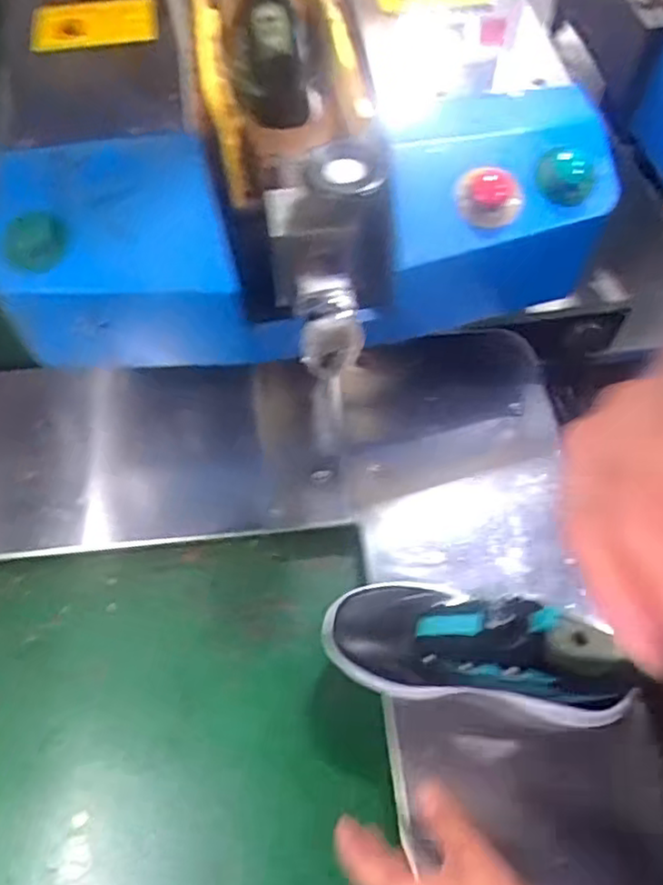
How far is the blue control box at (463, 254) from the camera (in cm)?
65.6
